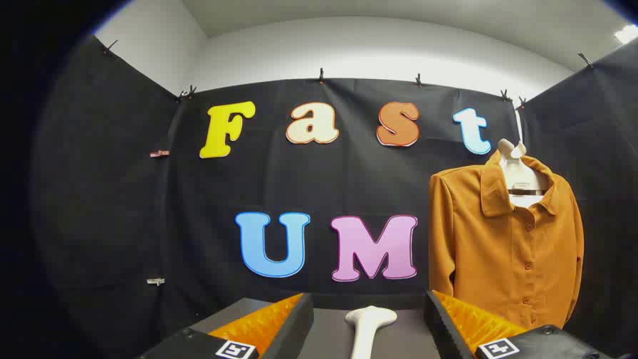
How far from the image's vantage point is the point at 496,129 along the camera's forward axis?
920 millimetres

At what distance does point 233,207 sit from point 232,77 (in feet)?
2.834

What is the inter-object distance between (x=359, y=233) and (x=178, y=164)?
98.3 centimetres

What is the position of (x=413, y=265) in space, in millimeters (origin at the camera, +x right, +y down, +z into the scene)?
(367, 396, 820)

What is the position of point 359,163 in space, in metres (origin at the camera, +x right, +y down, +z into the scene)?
(0.163, -0.077, 0.949)

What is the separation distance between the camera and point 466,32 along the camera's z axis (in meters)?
1.175

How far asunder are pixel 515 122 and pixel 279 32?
5.316ft

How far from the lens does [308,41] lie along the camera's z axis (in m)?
1.209

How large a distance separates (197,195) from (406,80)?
1.219 metres

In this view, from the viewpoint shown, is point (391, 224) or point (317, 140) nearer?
point (391, 224)

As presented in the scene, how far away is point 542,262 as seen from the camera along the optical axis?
0.287m

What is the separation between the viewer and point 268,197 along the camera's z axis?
971mm

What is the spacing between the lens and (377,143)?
96.1 cm

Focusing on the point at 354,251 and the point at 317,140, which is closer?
the point at 354,251

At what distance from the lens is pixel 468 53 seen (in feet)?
3.592

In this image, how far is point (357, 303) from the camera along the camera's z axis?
80.4 centimetres

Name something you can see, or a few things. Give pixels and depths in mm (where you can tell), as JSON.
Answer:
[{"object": "shirt", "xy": [507, 245], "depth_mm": 329}, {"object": "pale cream hanger", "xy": [520, 170]}, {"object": "garment steamer", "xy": [365, 337], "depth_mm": 312}]
